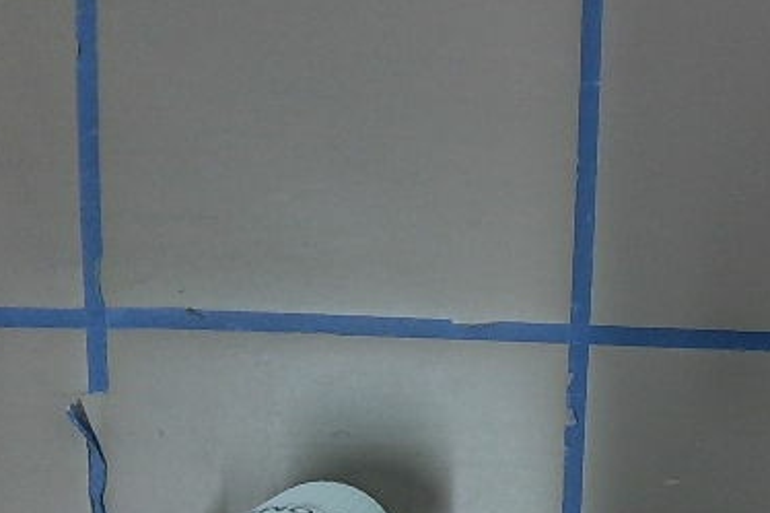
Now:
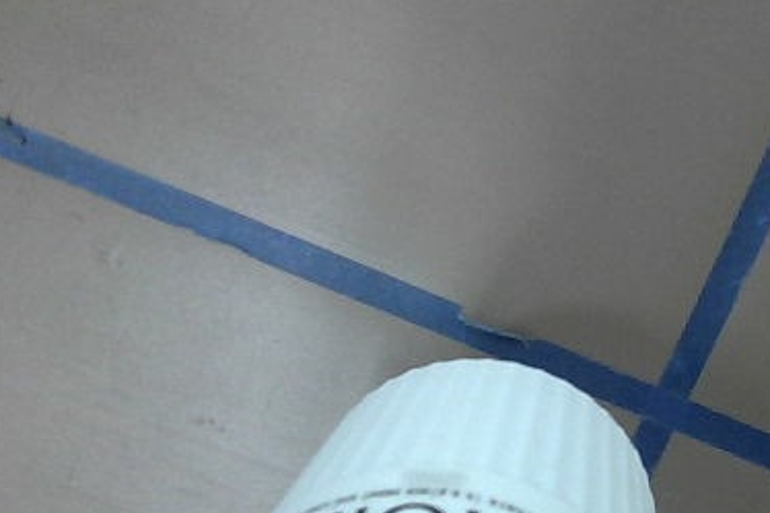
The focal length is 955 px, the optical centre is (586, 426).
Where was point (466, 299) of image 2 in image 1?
[452, 314]
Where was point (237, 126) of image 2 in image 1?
[306, 269]
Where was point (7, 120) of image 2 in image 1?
[190, 309]
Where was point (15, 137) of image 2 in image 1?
[196, 316]
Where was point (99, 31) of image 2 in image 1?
[224, 248]
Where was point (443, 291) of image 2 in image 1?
[438, 314]
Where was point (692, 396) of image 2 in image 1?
[590, 321]
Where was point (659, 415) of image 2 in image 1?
[577, 338]
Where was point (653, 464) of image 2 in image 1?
[585, 366]
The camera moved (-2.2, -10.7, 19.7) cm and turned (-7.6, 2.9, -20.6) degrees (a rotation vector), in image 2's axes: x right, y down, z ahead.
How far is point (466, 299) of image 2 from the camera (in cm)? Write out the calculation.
Same point in image 1: (452, 314)
Lens distortion: small
Corrected for the turn = (452, 314) rotated by (7.6, -2.9, 20.6) degrees = (472, 133)
Shift in y = 133 - 299 = -166 px
Pixels from centre = 133 - 426 = -293 px
Depth = (focal length * move down - pixels from centre * move ahead) / shift = (955 * (-10.7) - (-293) * 19.7) / (-166) = (-10218.5 - (-5772.1)) / (-166) = -4446.4 / (-166) = 26.8 cm
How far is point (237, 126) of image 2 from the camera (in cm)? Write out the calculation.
Same point in image 1: (306, 269)
Lens distortion: small
Corrected for the turn = (306, 269) rotated by (7.6, -2.9, 20.6) degrees = (343, 31)
Shift in x = 343 - 237 = 106 px
Pixels from centre = 343 - 586 = -243 px
Depth = (focal length * move right - pixels from centre * move ahead) / shift = (955 * (-2.2) - (-243) * 19.7) / 106 = (-2101 - (-4787.1)) / 106 = 2686.1 / 106 = 25.3 cm
